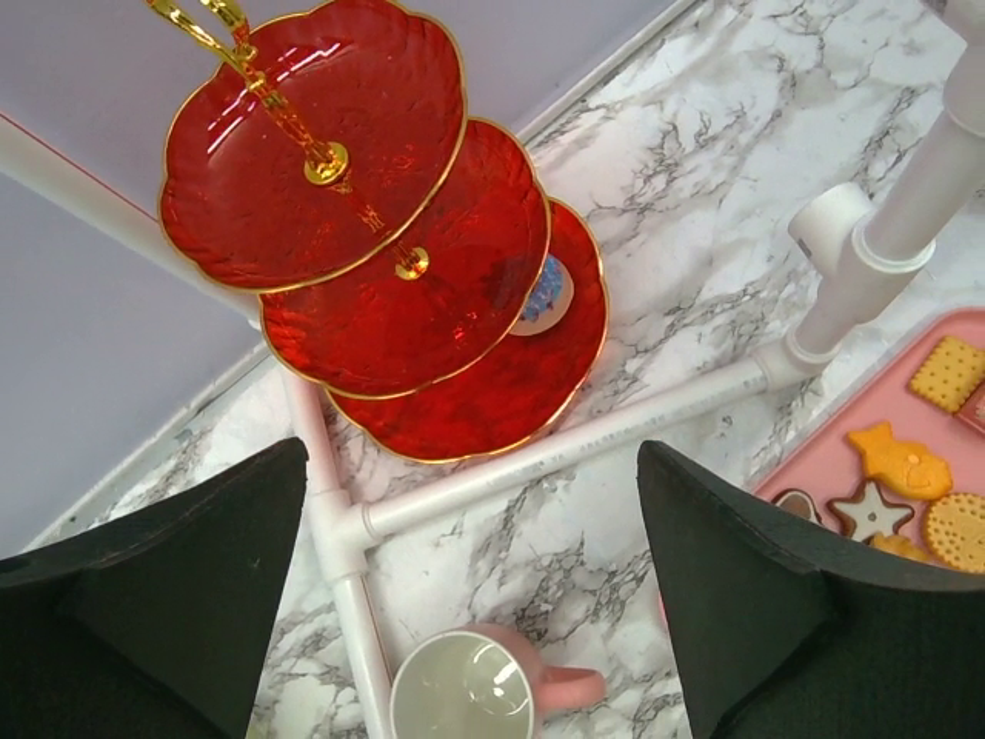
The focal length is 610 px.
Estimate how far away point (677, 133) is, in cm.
50.6
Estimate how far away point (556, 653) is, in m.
0.42
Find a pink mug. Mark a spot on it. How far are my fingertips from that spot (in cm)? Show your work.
Where the fingertips would meet: at (470, 453), depth ≈ 14.9 cm
Pink mug: at (477, 681), depth ≈ 42.3 cm
Forward = object depth − fingertip depth = 42.3 − 14.9 = 27.4 cm
Right of the fingertips ≈ -0.7 cm
Down from the fingertips ≈ 19.5 cm
Total distance = √(forward² + right² + down²) = √(27.4² + (-0.7)² + 19.5²) = 33.6 cm
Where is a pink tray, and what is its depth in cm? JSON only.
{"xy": [822, 468], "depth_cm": 40.4}
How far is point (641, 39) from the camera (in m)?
0.54
